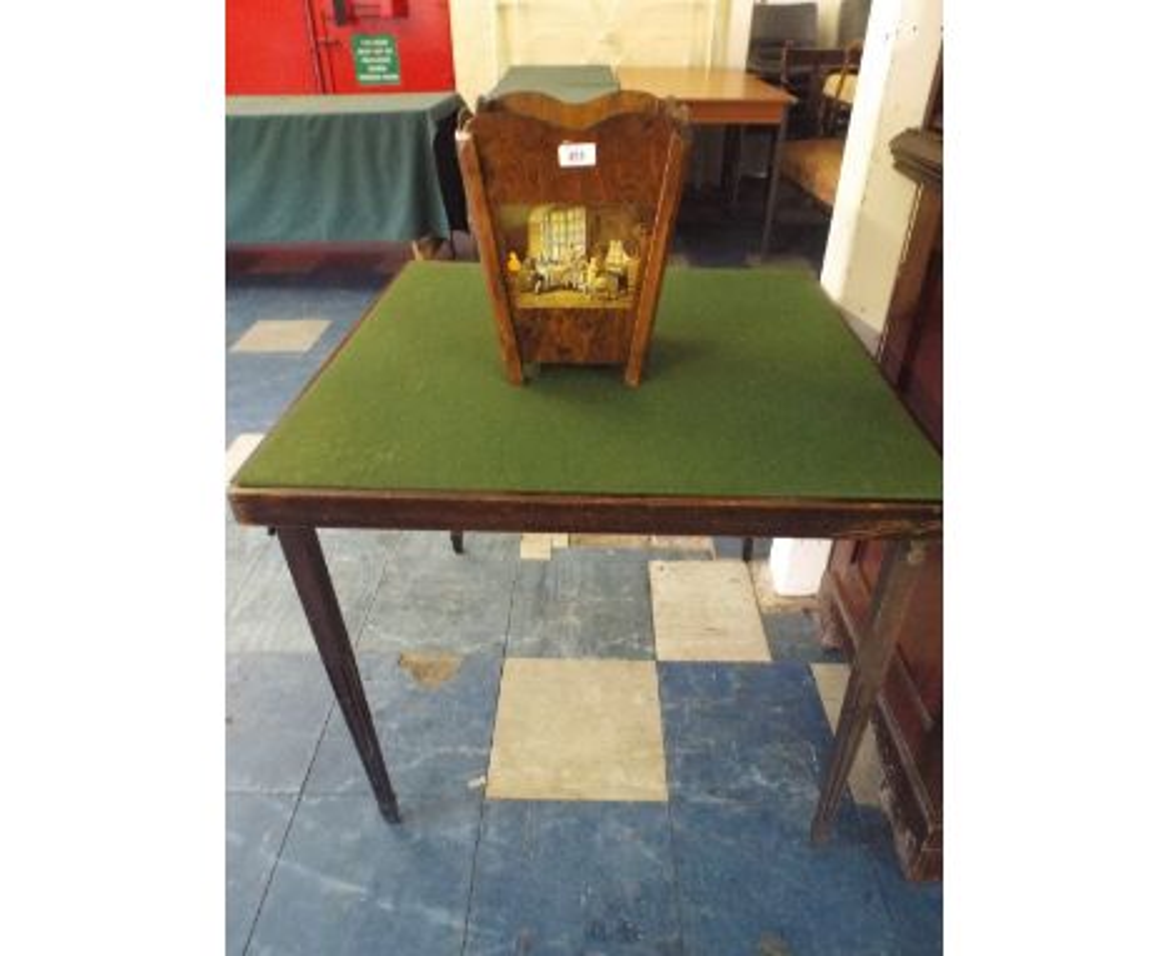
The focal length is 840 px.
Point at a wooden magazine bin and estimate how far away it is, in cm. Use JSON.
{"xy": [574, 221], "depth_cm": 95.7}
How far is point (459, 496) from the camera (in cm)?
87.9
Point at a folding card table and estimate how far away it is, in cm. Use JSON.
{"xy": [604, 449], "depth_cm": 94.2}
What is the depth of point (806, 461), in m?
0.92
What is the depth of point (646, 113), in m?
0.88
